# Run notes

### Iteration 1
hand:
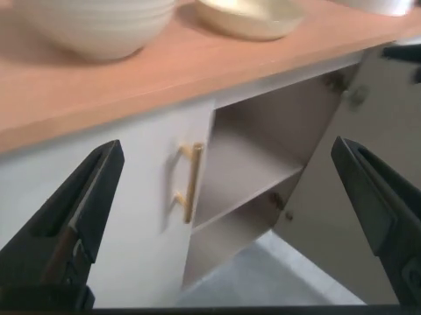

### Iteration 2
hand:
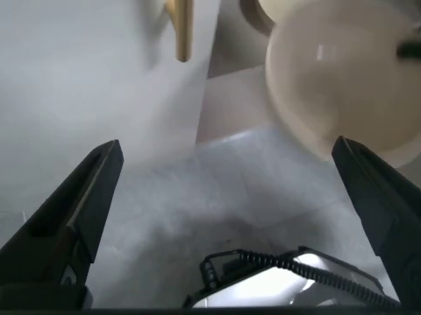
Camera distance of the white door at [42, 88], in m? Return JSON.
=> {"result_m": 0.228}
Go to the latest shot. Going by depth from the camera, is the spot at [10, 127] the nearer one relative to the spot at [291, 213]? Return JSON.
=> {"result": true}
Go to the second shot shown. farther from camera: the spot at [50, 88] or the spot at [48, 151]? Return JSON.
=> {"result": "spot at [48, 151]"}
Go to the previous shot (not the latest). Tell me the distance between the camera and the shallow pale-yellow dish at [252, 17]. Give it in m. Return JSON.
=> {"result_m": 0.308}
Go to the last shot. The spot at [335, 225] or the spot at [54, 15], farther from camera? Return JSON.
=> {"result": "spot at [335, 225]"}
